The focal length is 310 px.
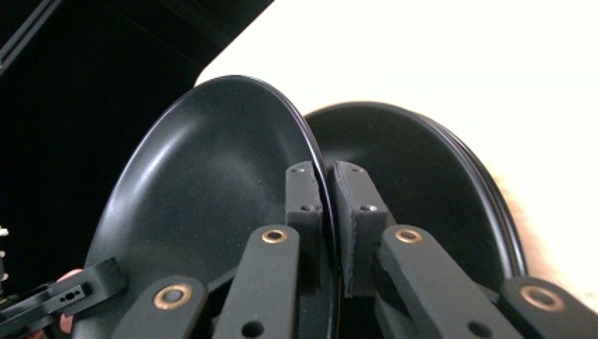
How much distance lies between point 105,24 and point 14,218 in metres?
0.61

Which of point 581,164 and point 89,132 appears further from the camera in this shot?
point 89,132

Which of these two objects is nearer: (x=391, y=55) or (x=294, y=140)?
(x=294, y=140)

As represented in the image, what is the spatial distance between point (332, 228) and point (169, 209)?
0.526 feet

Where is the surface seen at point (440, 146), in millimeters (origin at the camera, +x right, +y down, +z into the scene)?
(59, -10, 127)

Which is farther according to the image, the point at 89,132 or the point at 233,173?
the point at 89,132

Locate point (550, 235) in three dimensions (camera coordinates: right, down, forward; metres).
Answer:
(0.094, 0.025, 0.114)

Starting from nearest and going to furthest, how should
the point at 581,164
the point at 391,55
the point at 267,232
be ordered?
the point at 267,232 < the point at 581,164 < the point at 391,55

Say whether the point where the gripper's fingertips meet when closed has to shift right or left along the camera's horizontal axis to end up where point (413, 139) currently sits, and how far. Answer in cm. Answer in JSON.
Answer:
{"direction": "right", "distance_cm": 4.4}

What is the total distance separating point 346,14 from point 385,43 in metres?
0.09

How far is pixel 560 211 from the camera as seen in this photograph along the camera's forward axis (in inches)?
4.51

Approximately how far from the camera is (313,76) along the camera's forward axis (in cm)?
30.0

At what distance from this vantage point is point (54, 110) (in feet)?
2.85

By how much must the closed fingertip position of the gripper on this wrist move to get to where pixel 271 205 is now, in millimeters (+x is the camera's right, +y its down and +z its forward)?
(-23, 13, 50)

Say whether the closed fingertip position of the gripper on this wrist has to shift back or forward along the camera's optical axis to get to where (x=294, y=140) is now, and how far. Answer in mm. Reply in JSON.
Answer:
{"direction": "forward", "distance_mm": 30}

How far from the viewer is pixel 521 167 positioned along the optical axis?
0.429 ft

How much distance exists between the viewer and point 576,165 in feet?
0.38

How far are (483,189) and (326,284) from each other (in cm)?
6.9

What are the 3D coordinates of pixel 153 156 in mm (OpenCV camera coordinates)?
(-112, -10, 237)

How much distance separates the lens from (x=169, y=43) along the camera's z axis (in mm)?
944

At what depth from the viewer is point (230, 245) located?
0.580ft

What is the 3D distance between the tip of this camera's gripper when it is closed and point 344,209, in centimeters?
2.8

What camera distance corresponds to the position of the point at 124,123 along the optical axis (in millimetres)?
956

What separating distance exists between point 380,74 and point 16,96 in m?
1.03

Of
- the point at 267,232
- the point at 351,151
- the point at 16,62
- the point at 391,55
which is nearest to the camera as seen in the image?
the point at 267,232

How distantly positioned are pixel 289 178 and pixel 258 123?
0.08 meters

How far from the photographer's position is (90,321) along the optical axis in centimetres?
19.8
